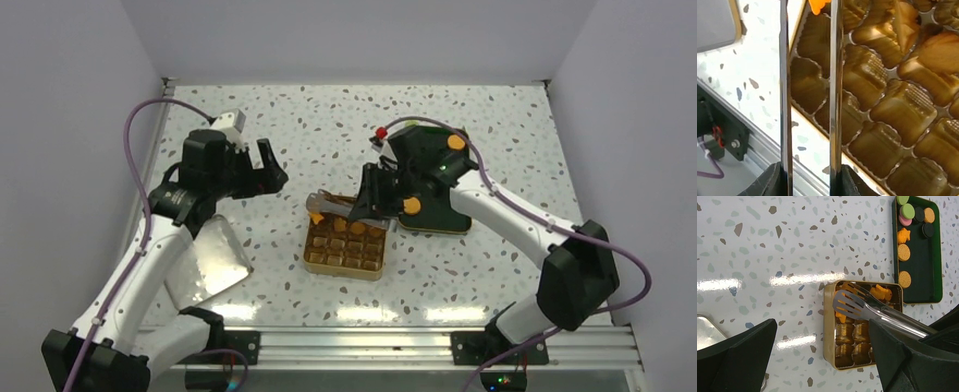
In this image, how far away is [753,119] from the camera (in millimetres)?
437

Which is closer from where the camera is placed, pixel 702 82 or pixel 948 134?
pixel 948 134

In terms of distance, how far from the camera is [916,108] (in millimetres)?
261

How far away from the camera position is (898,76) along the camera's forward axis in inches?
8.40

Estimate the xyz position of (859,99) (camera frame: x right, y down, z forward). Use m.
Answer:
(0.025, 0.001, 0.251)

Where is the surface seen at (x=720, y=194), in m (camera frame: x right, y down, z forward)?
(-0.219, 0.195, 0.585)

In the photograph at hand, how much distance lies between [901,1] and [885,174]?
136 millimetres

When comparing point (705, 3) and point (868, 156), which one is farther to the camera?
point (705, 3)

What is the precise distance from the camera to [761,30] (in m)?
0.368

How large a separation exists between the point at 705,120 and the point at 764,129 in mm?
113

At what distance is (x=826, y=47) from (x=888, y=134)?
99 millimetres

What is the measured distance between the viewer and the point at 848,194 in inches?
4.00

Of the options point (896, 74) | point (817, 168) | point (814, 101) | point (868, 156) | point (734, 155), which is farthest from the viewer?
point (734, 155)

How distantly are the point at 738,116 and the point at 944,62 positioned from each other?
33.2 cm

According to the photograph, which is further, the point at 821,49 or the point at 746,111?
the point at 746,111

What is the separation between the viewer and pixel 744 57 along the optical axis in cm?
40.4

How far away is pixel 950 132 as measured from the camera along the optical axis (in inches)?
9.75

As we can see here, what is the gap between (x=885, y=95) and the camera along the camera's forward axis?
23.9 centimetres

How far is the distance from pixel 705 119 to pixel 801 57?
271 millimetres

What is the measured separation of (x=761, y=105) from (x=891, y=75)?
240 mm

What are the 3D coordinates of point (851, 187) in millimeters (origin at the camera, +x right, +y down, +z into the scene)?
(8, 32, 105)

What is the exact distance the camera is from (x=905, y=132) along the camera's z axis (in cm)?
23.8

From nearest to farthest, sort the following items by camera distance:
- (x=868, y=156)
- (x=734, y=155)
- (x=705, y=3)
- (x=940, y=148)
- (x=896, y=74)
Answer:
(x=896, y=74), (x=940, y=148), (x=868, y=156), (x=705, y=3), (x=734, y=155)
